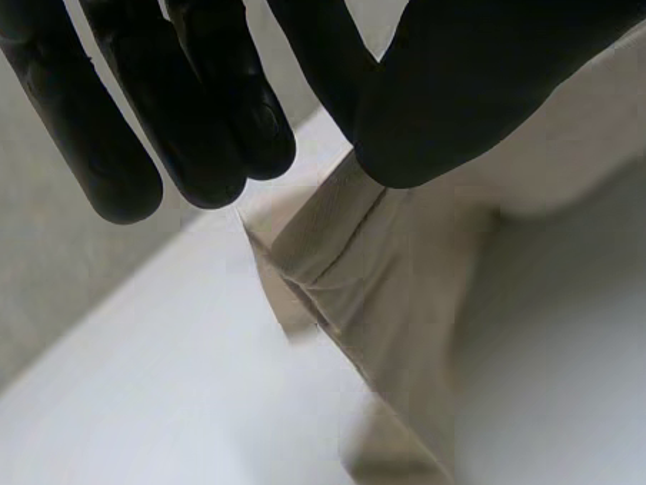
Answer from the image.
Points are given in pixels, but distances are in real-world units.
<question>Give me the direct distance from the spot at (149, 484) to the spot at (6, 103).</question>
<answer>About 488mm.</answer>
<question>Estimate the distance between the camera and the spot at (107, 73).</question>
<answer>About 701mm.</answer>
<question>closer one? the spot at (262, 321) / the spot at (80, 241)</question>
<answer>The spot at (262, 321).</answer>
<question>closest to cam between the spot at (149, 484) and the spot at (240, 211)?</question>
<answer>The spot at (149, 484).</answer>
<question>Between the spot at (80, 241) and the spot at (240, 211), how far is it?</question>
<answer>About 226mm.</answer>
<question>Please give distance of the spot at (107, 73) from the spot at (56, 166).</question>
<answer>About 139mm.</answer>
